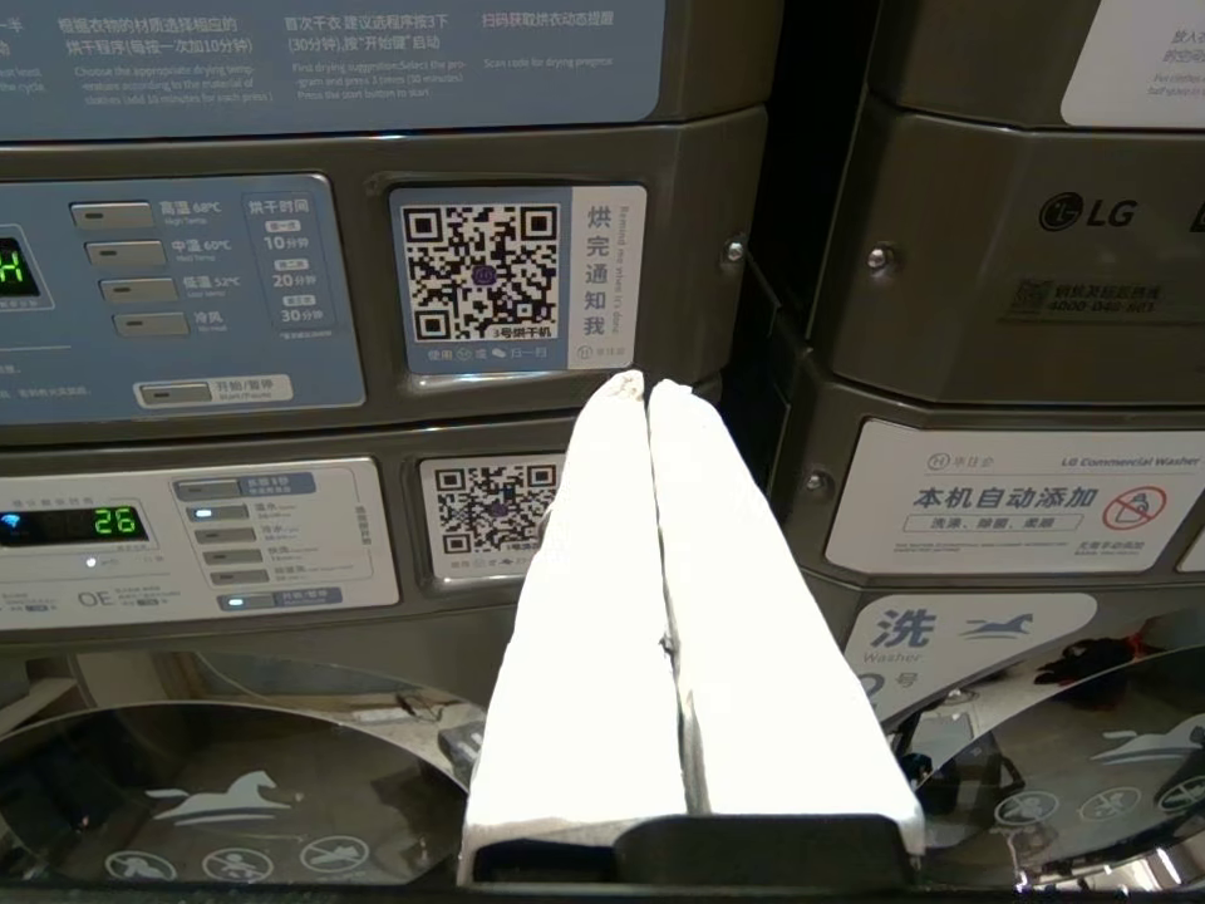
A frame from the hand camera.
the white label @ (x=968, y=500) size along longest axis	19.3 cm
Distance (the dryer control display @ (x=70, y=550), the QR sticker @ (x=488, y=494))	20.9 cm
